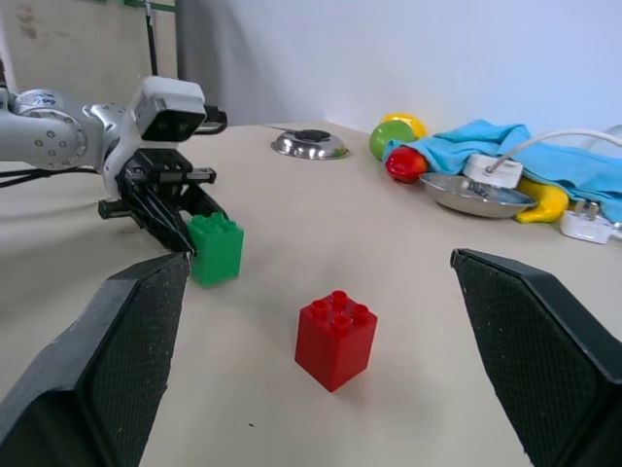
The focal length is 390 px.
Query: What is the true 3D distance from the red cube at x=336, y=339 to the spot at pixel x=39, y=152?
Result: about 28.2 centimetres
Query: I want to know how far the spot at pixel x=519, y=271 is from the spot at pixel x=138, y=389.
Result: about 7.7 centimetres
Query: How far is the spot at pixel x=558, y=164 away from the spot at pixel x=573, y=354?
Result: about 58.1 centimetres
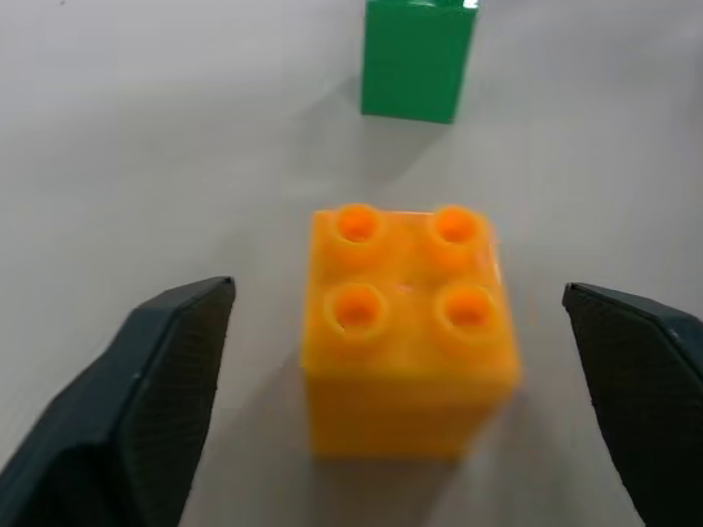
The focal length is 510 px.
Query: What is the true 3D distance from the spot at pixel x=379, y=461 to the orange-yellow cube at x=409, y=343?
Result: about 3.7 centimetres
Query: I want to know how far the spot at pixel x=572, y=316 is from the spot at pixel x=486, y=449.
Result: about 3.3 centimetres
Query: How far is the spot at pixel x=423, y=242 away from the spot at pixel x=320, y=259?
Result: about 1.9 centimetres
